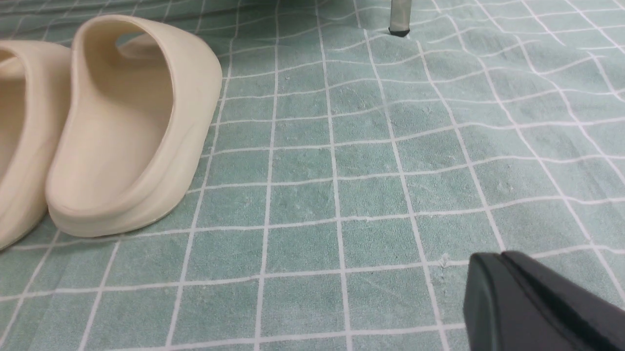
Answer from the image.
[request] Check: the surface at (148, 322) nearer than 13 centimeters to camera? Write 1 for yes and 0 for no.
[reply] 0
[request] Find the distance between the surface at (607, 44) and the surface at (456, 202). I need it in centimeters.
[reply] 23.7
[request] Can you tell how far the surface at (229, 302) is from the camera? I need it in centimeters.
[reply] 23.1
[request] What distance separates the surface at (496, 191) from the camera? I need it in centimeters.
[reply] 26.7
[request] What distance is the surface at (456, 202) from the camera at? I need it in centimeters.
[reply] 26.4
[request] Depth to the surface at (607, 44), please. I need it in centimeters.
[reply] 37.6
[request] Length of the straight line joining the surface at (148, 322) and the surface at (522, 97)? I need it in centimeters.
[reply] 29.7
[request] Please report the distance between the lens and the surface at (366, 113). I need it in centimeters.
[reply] 33.9
